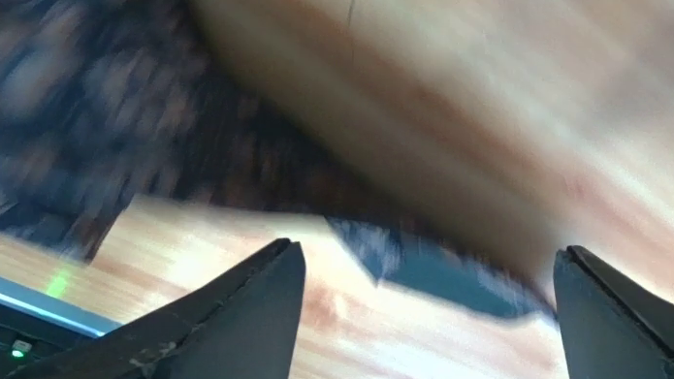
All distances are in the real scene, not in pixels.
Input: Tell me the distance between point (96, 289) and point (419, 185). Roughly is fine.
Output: 203 millimetres
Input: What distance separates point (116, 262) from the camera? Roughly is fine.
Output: 297 millimetres
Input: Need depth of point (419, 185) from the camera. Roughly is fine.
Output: 195 millimetres
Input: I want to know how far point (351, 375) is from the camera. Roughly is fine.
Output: 347 millimetres
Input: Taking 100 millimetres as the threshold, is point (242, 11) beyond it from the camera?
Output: yes
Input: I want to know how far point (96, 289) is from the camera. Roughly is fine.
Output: 329 millimetres
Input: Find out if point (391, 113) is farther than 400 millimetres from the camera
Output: no
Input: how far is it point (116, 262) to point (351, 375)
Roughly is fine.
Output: 136 millimetres
